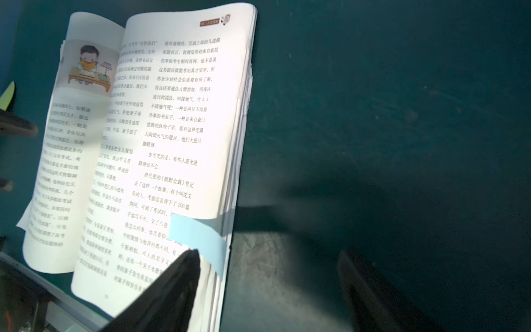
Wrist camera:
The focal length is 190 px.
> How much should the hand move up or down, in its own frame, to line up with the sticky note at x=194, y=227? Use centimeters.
Down: 2.8 cm
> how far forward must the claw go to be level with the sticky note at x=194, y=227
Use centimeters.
5.1 cm
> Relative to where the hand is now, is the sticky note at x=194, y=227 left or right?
Left
